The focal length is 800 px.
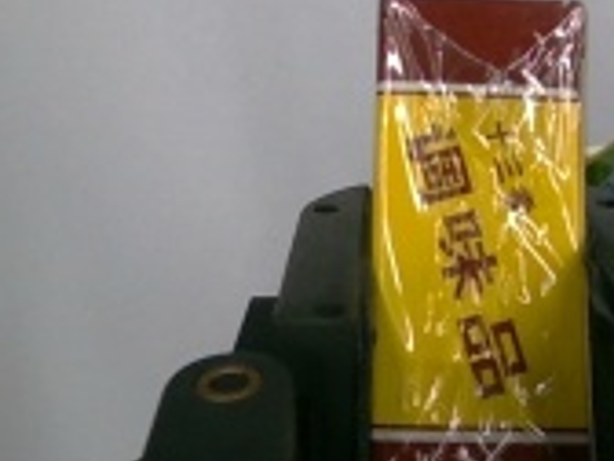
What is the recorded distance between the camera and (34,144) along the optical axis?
0.28m

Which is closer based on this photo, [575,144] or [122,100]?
[575,144]

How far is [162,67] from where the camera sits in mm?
292

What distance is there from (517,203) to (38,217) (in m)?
0.22

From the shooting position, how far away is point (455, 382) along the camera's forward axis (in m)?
0.09

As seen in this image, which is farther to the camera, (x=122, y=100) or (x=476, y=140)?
(x=122, y=100)

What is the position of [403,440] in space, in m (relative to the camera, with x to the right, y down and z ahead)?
(0.011, 0.023, 0.087)

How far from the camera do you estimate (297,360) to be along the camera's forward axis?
78 millimetres

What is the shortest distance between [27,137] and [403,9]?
0.22m

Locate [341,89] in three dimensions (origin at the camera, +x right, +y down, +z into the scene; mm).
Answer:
(14, -52, 293)

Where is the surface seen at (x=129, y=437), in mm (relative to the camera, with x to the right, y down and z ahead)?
(-57, 67, 271)

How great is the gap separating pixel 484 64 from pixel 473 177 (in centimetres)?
1.4

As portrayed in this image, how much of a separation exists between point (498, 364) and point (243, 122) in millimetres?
213

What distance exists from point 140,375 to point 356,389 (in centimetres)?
20.7

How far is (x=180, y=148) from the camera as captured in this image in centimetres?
28.7

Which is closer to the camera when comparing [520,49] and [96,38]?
[520,49]

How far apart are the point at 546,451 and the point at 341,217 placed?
3.8 centimetres

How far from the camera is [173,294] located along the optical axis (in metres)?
0.28

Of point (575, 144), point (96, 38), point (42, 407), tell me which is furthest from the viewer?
point (96, 38)

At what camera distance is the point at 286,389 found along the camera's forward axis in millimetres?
71

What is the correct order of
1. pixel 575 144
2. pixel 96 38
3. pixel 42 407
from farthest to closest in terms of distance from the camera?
pixel 96 38 → pixel 42 407 → pixel 575 144

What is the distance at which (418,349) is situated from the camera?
0.09m

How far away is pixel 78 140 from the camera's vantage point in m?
0.29
